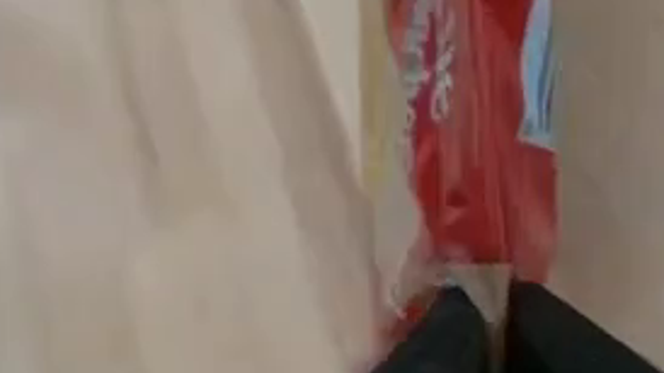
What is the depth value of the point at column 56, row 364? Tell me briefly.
That's 28.4 cm.
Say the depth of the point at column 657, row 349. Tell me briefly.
Roughly 18.2 cm.
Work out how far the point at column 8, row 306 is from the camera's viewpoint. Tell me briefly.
Estimated at 30.2 cm.
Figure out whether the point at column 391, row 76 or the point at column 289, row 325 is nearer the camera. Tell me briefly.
The point at column 391, row 76 is closer to the camera.
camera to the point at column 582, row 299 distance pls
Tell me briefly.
Looks like 19.3 cm.
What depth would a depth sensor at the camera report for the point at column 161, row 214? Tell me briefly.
It's about 27.2 cm away.
